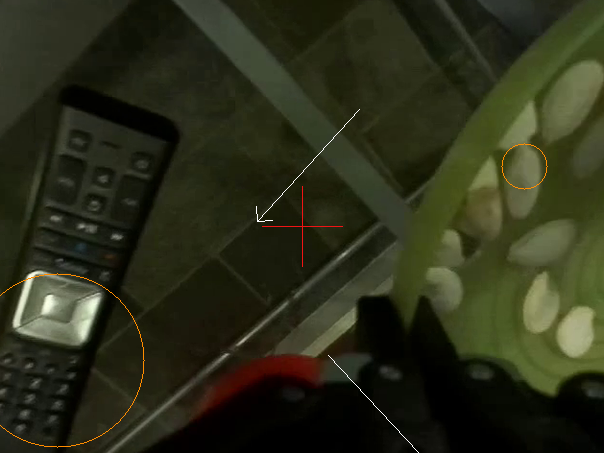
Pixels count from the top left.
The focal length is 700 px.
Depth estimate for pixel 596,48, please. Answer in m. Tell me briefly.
Estimated at 0.181 meters.
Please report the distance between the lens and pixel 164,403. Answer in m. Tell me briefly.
Close to 1.258 meters.
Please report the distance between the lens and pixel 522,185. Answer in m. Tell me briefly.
Somewhere near 0.196 meters.
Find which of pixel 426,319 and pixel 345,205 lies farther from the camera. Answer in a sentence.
I think pixel 345,205.
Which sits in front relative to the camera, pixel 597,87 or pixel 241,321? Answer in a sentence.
Pixel 597,87 is in front.
